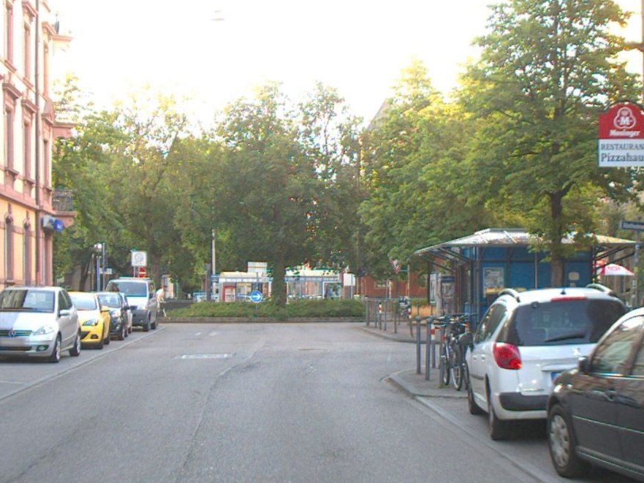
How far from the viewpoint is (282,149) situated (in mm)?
60602

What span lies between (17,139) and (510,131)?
61.9 ft

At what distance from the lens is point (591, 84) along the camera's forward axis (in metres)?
32.5

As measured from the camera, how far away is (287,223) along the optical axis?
63.4 m

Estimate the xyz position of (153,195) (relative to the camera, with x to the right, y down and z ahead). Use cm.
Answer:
(-864, -224, 6056)

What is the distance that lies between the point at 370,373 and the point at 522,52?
16.3 m

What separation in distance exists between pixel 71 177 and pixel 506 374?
44243 millimetres

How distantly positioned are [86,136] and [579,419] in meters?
46.4

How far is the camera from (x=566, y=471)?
9.96 meters

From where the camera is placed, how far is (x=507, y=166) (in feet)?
109

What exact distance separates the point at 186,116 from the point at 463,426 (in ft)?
158

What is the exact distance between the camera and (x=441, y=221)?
1841 inches

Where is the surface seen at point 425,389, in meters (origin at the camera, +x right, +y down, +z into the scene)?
(1.59, 2.17, 18.00)

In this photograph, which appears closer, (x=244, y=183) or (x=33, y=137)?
(x=33, y=137)

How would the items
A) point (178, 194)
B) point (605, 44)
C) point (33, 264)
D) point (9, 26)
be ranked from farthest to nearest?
point (178, 194) → point (33, 264) → point (9, 26) → point (605, 44)

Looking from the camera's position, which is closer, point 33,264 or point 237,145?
point 33,264

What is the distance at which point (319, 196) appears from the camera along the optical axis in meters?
60.0

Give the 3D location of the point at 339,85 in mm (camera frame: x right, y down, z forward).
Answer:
(917, -8026, 64075)

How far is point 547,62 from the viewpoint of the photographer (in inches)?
1271

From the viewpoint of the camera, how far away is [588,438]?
31.1 feet

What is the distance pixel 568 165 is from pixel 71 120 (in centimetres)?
2974

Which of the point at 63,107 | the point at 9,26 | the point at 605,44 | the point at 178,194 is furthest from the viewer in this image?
the point at 178,194

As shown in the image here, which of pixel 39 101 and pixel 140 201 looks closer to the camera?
pixel 39 101
